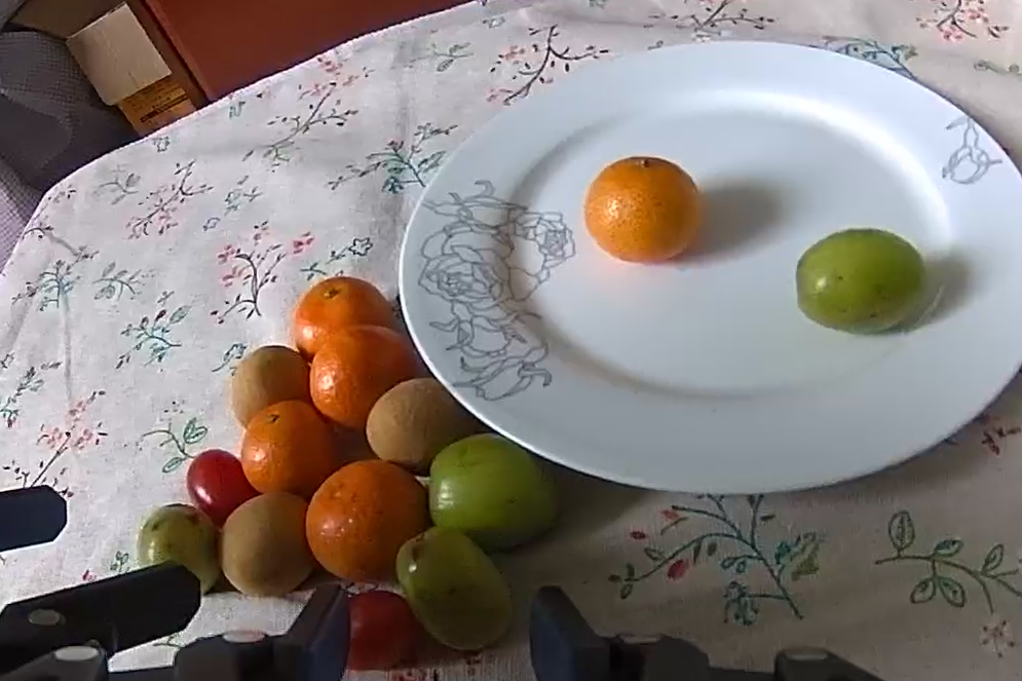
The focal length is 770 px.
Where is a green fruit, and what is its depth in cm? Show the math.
Location: (492, 491)
Opposite edges: (433, 463), (555, 522)
Apparent size = sqrt((555 - 433)**2 + (522 - 463)**2) = 136 px
Real size ~ 3.3 cm
Depth = focal length * real size / apparent size = 770 * 3.3 / 136 = 18.7 cm
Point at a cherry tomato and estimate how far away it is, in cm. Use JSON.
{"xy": [383, 620], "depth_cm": 18.0}
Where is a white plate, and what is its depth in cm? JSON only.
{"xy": [686, 375], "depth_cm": 19.7}
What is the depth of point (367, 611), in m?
0.182
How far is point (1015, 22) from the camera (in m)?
0.226
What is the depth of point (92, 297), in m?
0.353
